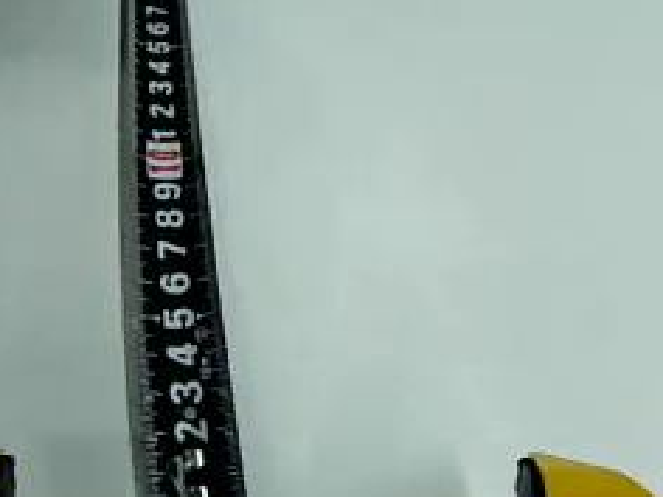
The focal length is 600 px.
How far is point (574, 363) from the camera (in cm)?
15.9
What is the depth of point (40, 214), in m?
0.178
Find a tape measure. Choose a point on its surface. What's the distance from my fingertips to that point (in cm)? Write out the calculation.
Where the fingertips would meet: at (282, 439), depth ≈ 12.5 cm
Tape measure: at (181, 380), depth ≈ 13.9 cm
Ahead = object depth - fingertip depth = 13.9 - 12.5 = 1.4 cm
Right of the fingertips ≈ -2.5 cm
Down from the fingertips ≈ -0.9 cm
Total distance = √(ahead² + right² + down²) = √(1.4² + (-2.5)² + (-0.9)²) = 3.0 cm
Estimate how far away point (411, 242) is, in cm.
17.9
